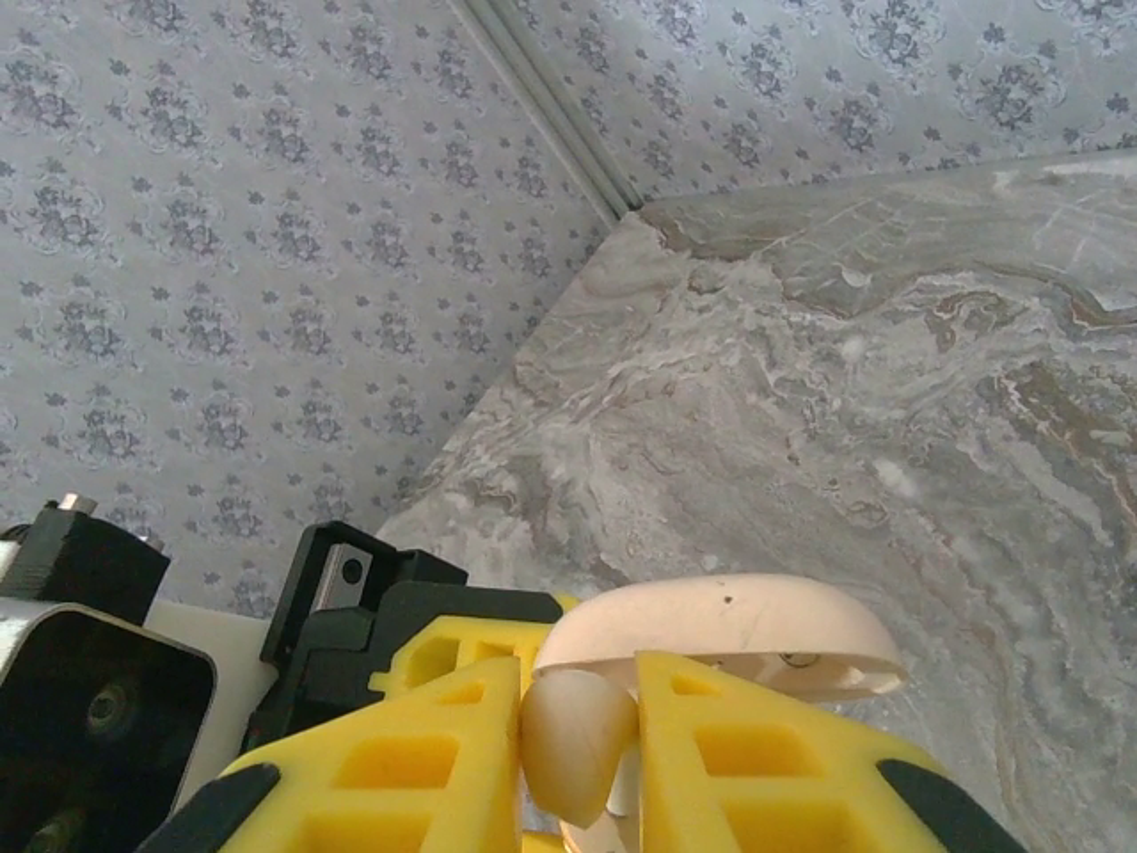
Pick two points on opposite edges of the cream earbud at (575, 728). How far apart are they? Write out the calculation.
Physical size ≈ 1.8 cm
Endpoints: (540, 806), (600, 675)
Apparent size = sqrt((600 - 540)^2 + (806 - 675)^2) = 144 px
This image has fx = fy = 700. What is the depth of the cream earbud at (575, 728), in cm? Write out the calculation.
Distance from the camera = focal length * physical size / apparent size = 700 * 1.8 / 144 = 8.8 cm
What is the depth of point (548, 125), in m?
0.76
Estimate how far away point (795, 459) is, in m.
0.43
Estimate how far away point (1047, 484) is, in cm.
32.8
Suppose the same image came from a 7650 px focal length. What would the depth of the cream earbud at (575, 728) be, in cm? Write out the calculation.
Distance from the camera = focal length * physical size / apparent size = 7650 * 1.8 / 144 = 95.6 cm
